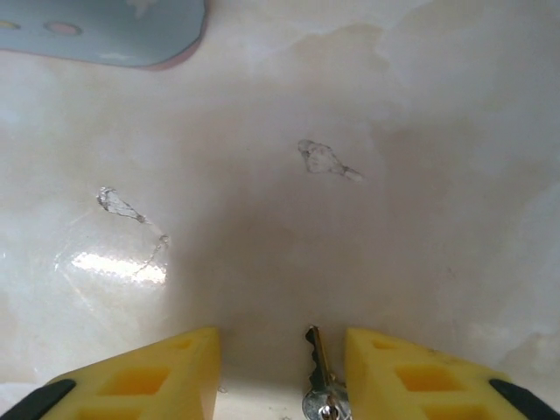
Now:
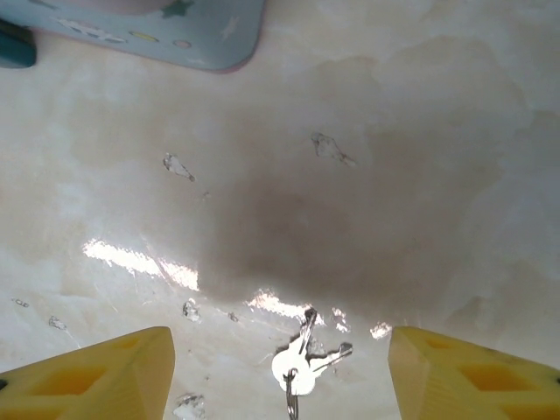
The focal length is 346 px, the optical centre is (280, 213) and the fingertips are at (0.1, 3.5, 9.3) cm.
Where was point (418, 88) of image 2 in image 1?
[441, 64]
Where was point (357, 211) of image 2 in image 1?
[370, 240]
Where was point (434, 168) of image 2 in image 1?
[469, 173]
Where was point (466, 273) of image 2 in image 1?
[519, 304]
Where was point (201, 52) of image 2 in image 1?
[115, 42]
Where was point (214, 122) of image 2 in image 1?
[160, 138]
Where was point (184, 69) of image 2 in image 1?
[106, 68]
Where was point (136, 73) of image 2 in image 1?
[41, 79]
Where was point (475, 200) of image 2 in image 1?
[526, 210]
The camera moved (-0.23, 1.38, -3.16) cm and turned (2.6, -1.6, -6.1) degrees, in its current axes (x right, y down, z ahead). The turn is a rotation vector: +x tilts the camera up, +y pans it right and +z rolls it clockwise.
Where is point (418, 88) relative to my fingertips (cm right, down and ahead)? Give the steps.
Match in image 1: (441, 64)
Lens distortion: small
With the camera's turn undone = (441, 64) rotated by (-2.6, 1.6, 6.1) degrees = (464, 99)
Shift in x = 464 − 418 = 46 px
Pixels from centre = 464 − 280 = 184 px
Depth = (focal length × move right − pixels from centre × move ahead) ÷ shift = (346 × (-0.23) − 184 × (-3.16)) ÷ 46 = (-79.58 − (-581.44)) ÷ 46 = 501.86 ÷ 46 = 10.9 cm
Right of the camera = (x − centre x) × depth ÷ focal length = (418 − 280) × 10.9 ÷ 346 = 4.3 cm
Down from the camera = (y − centre y) × depth ÷ focal length = (88 − 213) × 10.9 ÷ 346 = -3.9 cm
Offset = (right, down, depth) − fingertips = (4.3, -3.9, 10.9) − (0.1, 3.5, 9.3) = (4.2, -7.4, 1.6) cm
Between the fingers? no
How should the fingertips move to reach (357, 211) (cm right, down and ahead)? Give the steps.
Match in image 1: (370, 240)
Lens distortion: small
With the camera's turn undone = (370, 240) rotated by (-2.6, 1.6, 6.1) degrees = (377, 266)
Shift in y = 266 − 211 = 55 px
Pixels from centre = 266 − 213 = 53 px
Depth = (focal length × move down − pixels from centre × move ahead) ÷ shift = (346 × 1.38 − 53 × (-3.16)) ÷ 55 = (477.48 − (-167.48)) ÷ 55 = 644.96 ÷ 55 = 11.7 cm
Right of the camera = (x − centre x) × depth ÷ focal length = (357 − 280) × 11.7 ÷ 346 = 2.6 cm
Down from the camera = (y − centre y) × depth ÷ focal length = (211 − 213) × 11.7 ÷ 346 = -0.1 cm
Offset = (right, down, depth) − fingertips = (2.6, -0.1, 11.7) − (0.1, 3.5, 9.3) = (2.5, -3.6, 2.4) cm
Between the fingers? no
